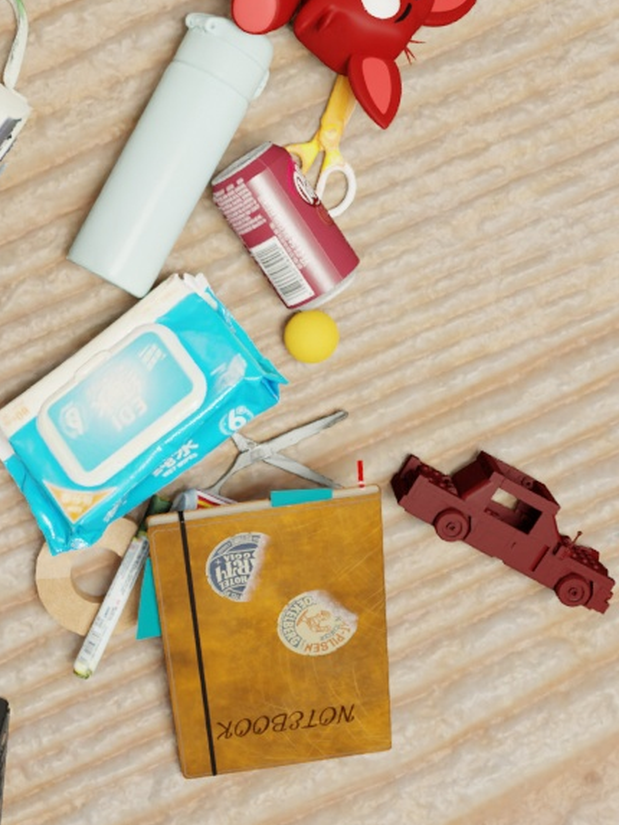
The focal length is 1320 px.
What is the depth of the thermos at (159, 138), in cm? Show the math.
Opposite edges: (238, 27), (109, 283)
Physical span parallel to the image plane ≈ 20.6 cm
Span in the image = √((238 - 109)² + (283 - 27)²) = 287 px
Distance from the camera = focal length · physical span / span in the image = 1320 · 20.6 / 287 = 94.7 cm
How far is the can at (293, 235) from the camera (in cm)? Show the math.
Opposite edges: (238, 159), (331, 297)
Physical span parallel to the image plane ≈ 12.0 cm
Span in the image = √((331 - 238)² + (297 - 159)²) = 166 px
Distance from the camera = focal length · physical span / span in the image = 1320 · 12.0 / 166 = 95.4 cm
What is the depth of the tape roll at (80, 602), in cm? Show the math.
Opposite edges: (116, 520), (116, 634)
Physical span parallel to the image plane ≈ 8.6 cm
Span in the image = 634 - 520 = 114 px
Distance from the camera = focal length · physical span / span in the image = 1320 · 8.6 / 114 = 99.6 cm
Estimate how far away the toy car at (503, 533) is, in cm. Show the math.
Opposite edges: (399, 467), (614, 582)
Physical span parallel to the image plane ≈ 17.9 cm
Span in the image = √((614 - 399)² + (582 - 467)²) = 244 px
Distance from the camera = focal length · physical span / span in the image = 1320 · 17.9 / 244 = 96.8 cm
